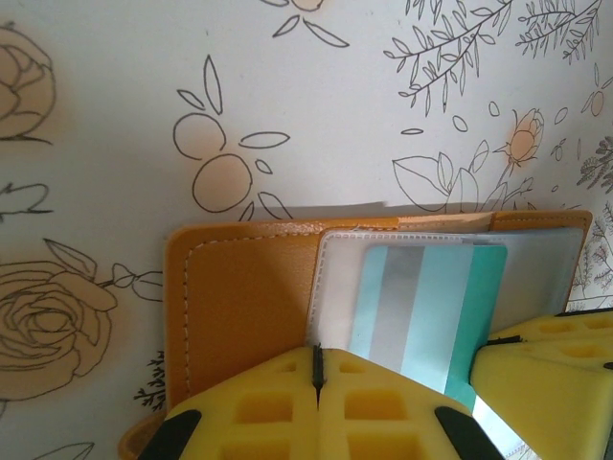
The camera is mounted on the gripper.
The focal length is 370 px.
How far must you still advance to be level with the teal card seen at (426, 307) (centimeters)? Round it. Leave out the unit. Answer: 2
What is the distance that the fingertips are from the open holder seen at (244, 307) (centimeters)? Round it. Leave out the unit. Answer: 3
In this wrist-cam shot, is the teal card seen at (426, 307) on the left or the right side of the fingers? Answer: right
